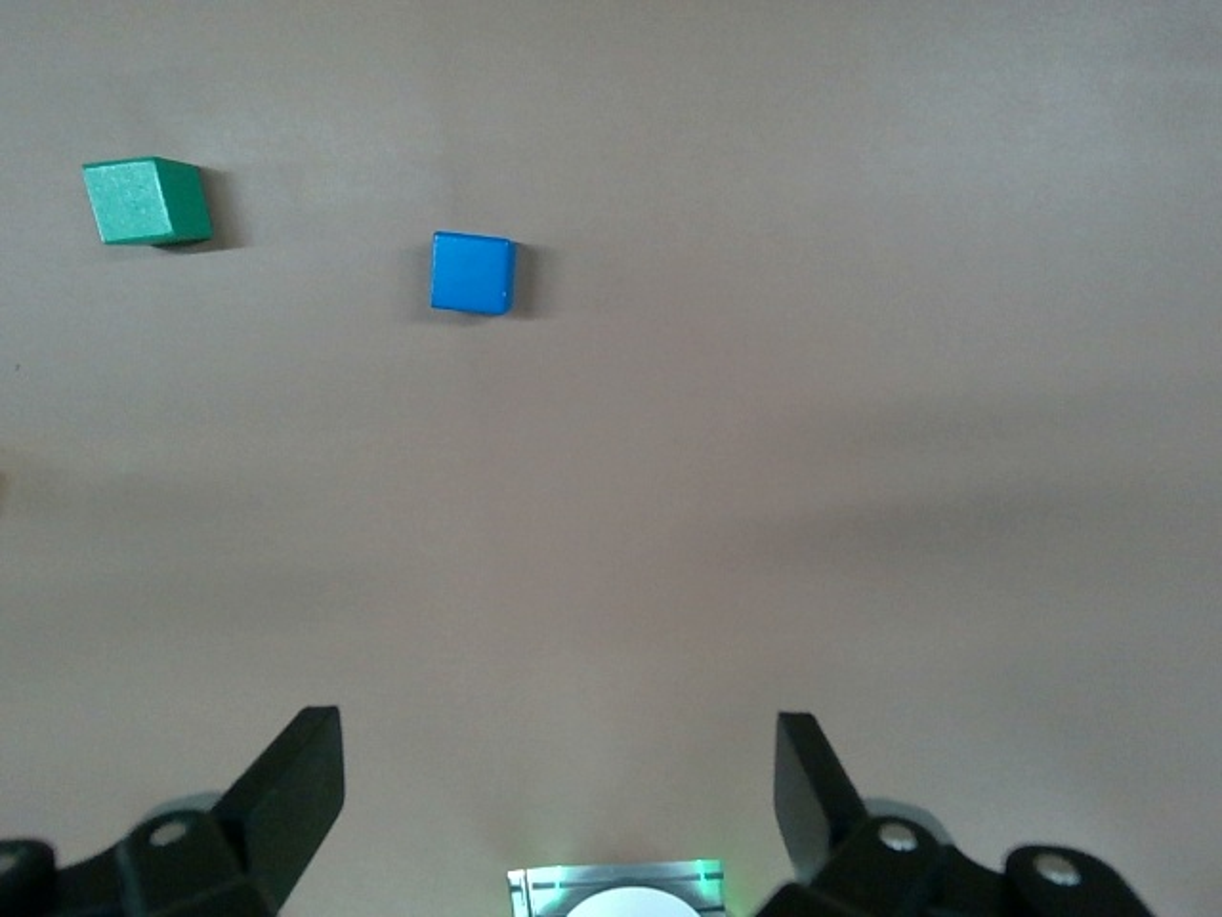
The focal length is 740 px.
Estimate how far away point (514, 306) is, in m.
0.535
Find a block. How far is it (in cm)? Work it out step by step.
Location: (146, 201)
Edge pixels: (143, 159), (151, 243)
Apparent size = √((151 − 143)² + (243 − 159)²) = 84 px
Actual size ≈ 5.0 cm
Distance from the camera = focal length × actual size / apparent size = 740 × 5.0 / 84 = 44.0 cm
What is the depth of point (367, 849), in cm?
65.4
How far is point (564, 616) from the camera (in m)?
0.597
